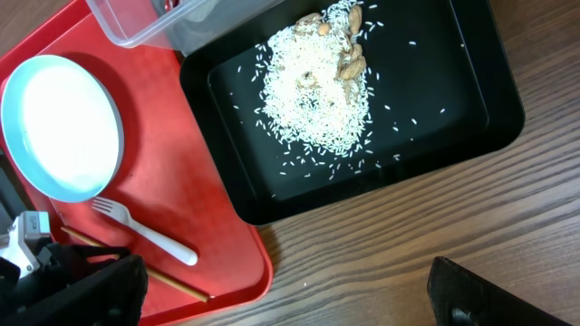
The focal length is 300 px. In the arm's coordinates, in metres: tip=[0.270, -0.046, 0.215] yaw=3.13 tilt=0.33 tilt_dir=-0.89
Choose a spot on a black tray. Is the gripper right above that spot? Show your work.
Black tray: at (439, 75)
Going straight down, the gripper lands at: (333, 158)
Error right in the picture: about 0.096 m
Error up in the picture: about 0.083 m
Picture right, in the arm's axes = (cos(yaw), sin(yaw)) = (cos(3.13), sin(3.13)) = (-1.000, 0.012)
Picture up, in the arm's axes = (-sin(yaw), cos(yaw)) = (-0.012, -1.000)
Move = error right * picture right + error up * picture up = 0.096 * (-1.000, 0.012) + 0.083 * (-0.012, -1.000) = (-0.097, -0.082) m
Goal = tip + move = (0.270, -0.046) + (-0.097, -0.082) = (0.173, -0.128) m
Length of the move = sqrt((-0.097)^2 + (-0.082)^2) = 0.127 m
Lined up (within 0.02 m)? 0.127 >= 0.02, so no
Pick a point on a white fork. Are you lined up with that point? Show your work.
White fork: at (105, 206)
Going straight down, the gripper lands at: (333, 158)
Error right in the picture: about -0.297 m
Error up in the picture: about -0.078 m
Picture right, in the arm's axes = (cos(yaw), sin(yaw)) = (cos(3.13), sin(3.13)) = (-1.000, 0.012)
Picture up, in the arm's axes = (-sin(yaw), cos(yaw)) = (-0.012, -1.000)
Move = error right * picture right + error up * picture up = -0.297 * (-1.000, 0.012) + (-0.078) * (-0.012, -1.000) = (0.298, 0.074) m
Goal = tip + move = (0.270, -0.046) + (0.298, 0.074) = (0.568, 0.028) m
Length of the move = sqrt(0.298^2 + 0.074^2) = 0.307 m
Lined up (within 0.02 m)? 0.307 >= 0.02, so no
